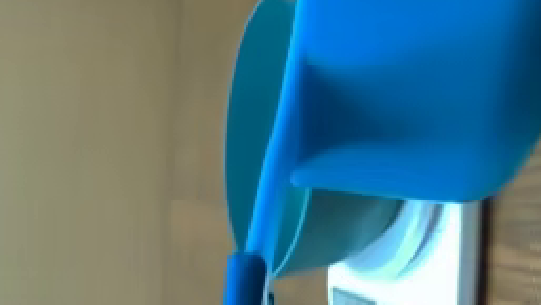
- how much farther the point at column 47, row 47 is than the point at column 483, row 221: 72.7 cm
- nearer of the point at column 379, row 11 and the point at column 207, row 51: The point at column 379, row 11
- the point at column 74, row 99 distance from lens: 111.4 cm
